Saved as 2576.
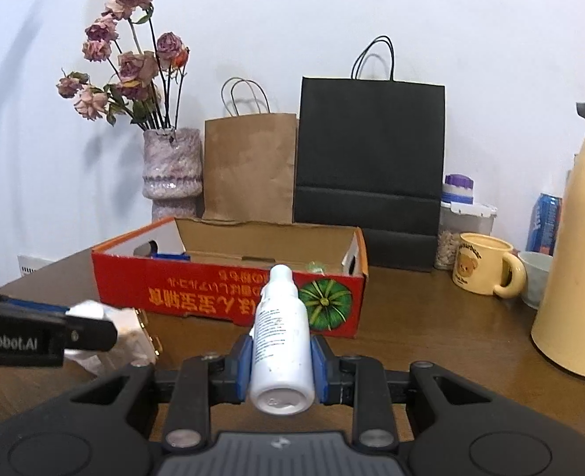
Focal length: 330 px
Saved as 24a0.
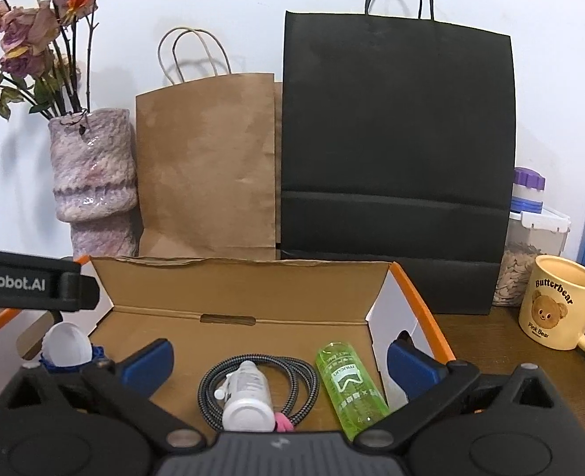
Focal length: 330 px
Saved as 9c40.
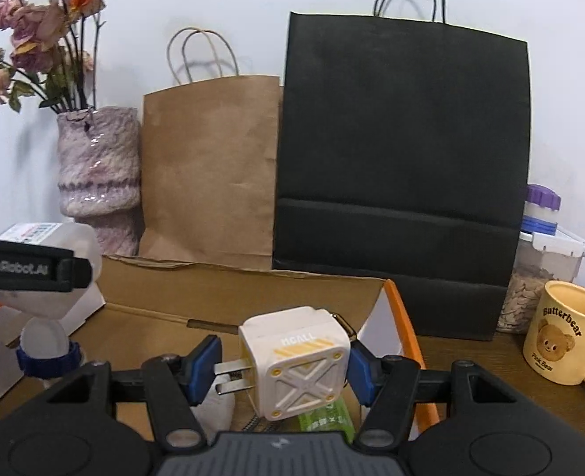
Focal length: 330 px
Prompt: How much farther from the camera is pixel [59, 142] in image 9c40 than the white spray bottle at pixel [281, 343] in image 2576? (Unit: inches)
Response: 9.3

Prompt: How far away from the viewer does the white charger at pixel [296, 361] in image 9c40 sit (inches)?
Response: 4.4

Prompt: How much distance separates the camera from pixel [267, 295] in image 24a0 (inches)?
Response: 12.7

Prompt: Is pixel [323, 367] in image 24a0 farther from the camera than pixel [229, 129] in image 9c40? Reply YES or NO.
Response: NO

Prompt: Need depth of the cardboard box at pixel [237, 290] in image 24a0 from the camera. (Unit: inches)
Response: 12.7

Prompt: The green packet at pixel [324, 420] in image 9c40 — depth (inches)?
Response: 6.2

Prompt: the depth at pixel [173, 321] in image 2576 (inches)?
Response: 13.7

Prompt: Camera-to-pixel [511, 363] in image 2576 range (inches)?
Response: 10.7

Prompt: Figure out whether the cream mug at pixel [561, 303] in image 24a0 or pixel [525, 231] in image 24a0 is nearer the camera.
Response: cream mug at pixel [561, 303] in image 24a0

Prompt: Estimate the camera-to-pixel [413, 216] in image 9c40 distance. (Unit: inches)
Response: 11.9

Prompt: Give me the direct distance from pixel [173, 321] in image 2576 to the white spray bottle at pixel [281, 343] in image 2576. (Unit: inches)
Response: 10.4

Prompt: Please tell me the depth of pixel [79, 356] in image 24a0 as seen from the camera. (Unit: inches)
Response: 7.6

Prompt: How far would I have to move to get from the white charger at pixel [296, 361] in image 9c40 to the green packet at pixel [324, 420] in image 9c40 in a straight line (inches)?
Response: 2.8

